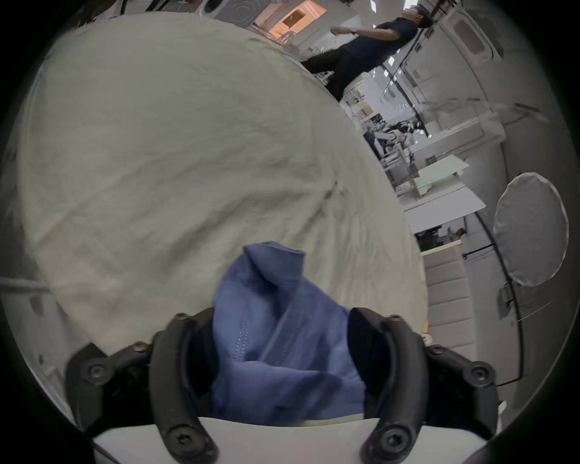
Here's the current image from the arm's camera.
> Tell me how far into the scene the point at x=209, y=173 sits, measured from the camera. Report lengths in cm. Format: JSON
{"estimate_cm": 11.7}
> Which of these is closer to the viewer: the point at x=177, y=214 or the point at x=307, y=203? Format: JSON
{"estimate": "point at x=177, y=214"}
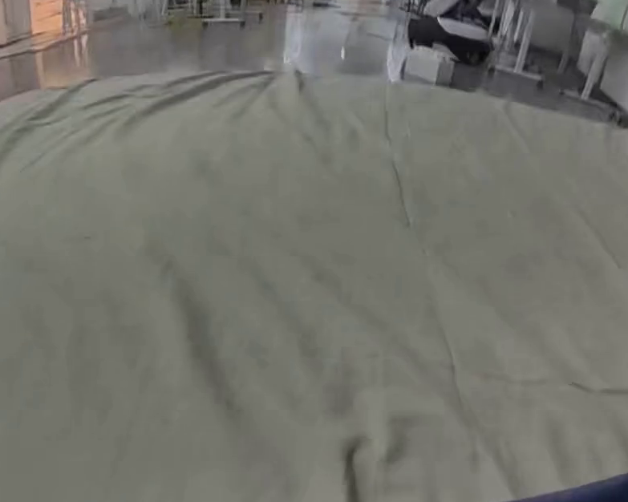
> Tell me how far into the scene the point at x=506, y=321 sits, measured from the camera. Report lengths in cm. Format: JSON
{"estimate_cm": 31.7}
> Which of these is closer to the viewer: the point at x=265, y=204 or the point at x=612, y=374? Format: JSON
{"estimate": "point at x=612, y=374"}
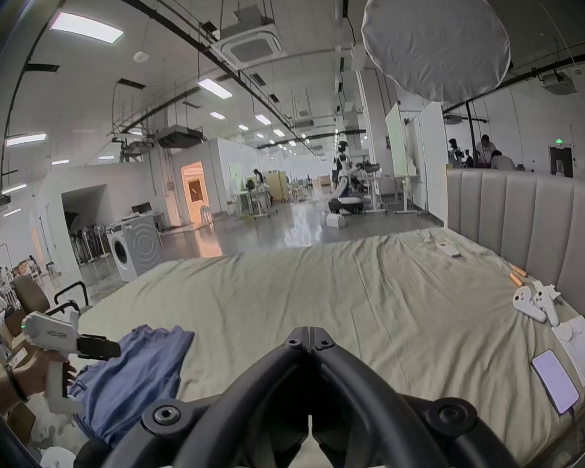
> Tell me how far into the scene the point at x=286, y=176 sits, measured from the camera. Report lengths in cm. Format: JSON
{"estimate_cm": 733.2}
> Which of these is closer to the viewer: the point at x=455, y=344 or the point at x=410, y=316? Format: JSON
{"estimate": "point at x=455, y=344"}
